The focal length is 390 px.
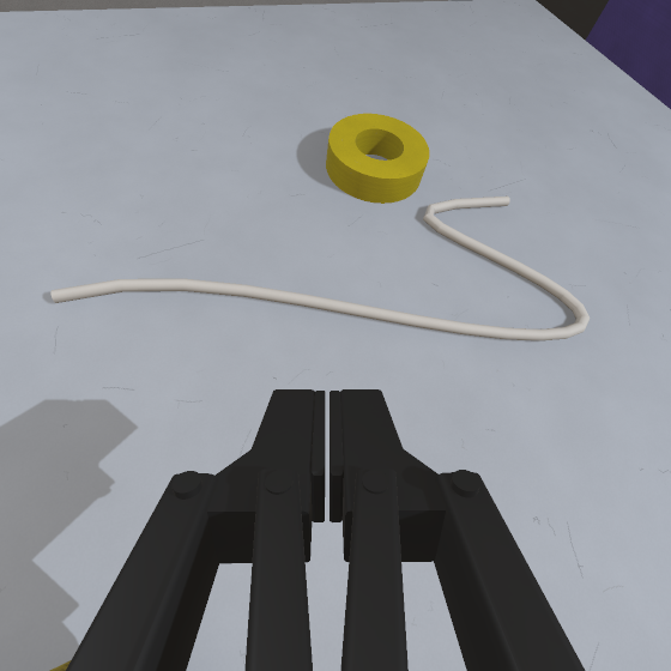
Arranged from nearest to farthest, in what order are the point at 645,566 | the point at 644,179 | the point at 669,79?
the point at 645,566 < the point at 644,179 < the point at 669,79

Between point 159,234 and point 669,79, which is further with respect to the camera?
point 669,79

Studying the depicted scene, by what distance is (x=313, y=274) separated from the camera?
0.22m

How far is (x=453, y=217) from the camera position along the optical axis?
253 mm

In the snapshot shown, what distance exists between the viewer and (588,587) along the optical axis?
0.15 meters

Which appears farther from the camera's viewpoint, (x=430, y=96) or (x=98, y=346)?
(x=430, y=96)

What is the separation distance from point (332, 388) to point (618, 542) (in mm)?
138

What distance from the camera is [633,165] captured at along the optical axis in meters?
0.31

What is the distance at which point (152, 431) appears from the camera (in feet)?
0.54

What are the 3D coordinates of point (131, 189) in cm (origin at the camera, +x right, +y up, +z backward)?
(-12.1, 8.6, -23.1)

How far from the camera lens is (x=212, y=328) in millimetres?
192

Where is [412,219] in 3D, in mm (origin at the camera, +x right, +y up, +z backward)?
(49, 73, -247)

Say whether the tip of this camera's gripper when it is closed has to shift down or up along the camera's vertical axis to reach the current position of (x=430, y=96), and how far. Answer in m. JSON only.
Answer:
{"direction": "up", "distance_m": 0.217}

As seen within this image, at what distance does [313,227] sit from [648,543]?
8.81 inches

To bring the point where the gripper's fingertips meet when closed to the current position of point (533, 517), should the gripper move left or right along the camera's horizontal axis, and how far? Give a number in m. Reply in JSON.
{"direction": "right", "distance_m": 0.087}

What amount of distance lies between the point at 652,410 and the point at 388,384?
13.8 cm

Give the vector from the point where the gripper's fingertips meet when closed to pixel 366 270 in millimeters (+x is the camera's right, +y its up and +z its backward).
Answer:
(19, 56, -127)

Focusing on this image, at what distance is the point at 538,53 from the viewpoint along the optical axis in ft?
1.27

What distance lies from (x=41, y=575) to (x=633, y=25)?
759 mm

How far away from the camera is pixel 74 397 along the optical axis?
168 millimetres

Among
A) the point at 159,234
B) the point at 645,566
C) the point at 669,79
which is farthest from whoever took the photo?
the point at 669,79

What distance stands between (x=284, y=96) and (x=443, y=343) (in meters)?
0.23

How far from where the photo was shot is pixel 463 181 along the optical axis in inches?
10.72

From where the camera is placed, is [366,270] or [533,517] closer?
[533,517]

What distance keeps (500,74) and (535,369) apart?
30.1 cm

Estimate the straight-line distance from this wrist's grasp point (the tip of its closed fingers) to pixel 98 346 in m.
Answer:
0.14

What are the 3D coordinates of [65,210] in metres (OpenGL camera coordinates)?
(-0.151, 0.070, -0.217)
